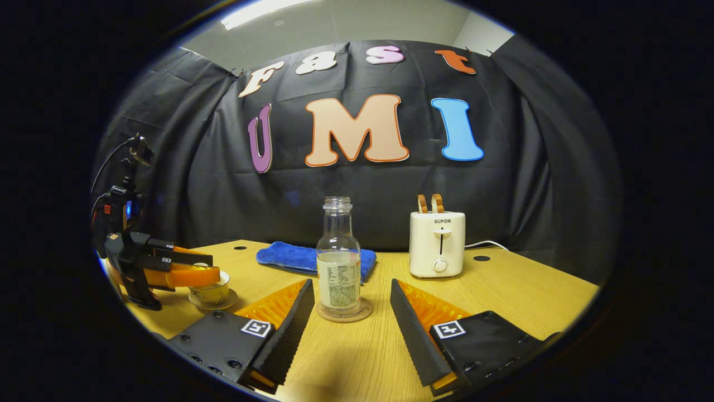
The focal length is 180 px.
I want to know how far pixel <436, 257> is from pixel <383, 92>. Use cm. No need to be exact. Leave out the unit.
68
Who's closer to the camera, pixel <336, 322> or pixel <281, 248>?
pixel <336, 322>
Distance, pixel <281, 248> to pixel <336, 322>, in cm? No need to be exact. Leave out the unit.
40
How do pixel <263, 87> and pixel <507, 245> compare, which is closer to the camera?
pixel <507, 245>
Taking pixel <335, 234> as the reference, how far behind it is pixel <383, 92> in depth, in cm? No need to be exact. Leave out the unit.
34
